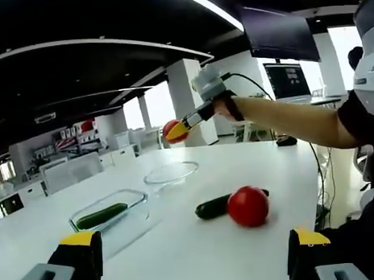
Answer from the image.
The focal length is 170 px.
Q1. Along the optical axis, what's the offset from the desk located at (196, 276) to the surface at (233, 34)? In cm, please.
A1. 350.9 cm.

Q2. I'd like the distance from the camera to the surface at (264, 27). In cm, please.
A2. 72.0 cm.

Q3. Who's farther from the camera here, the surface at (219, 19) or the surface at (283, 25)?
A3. The surface at (219, 19).

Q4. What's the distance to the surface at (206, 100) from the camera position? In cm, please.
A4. 39.4 cm.

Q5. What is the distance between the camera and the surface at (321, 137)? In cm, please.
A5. 30.6 cm.

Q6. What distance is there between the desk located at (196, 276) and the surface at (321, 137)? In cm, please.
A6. 38.4 cm.

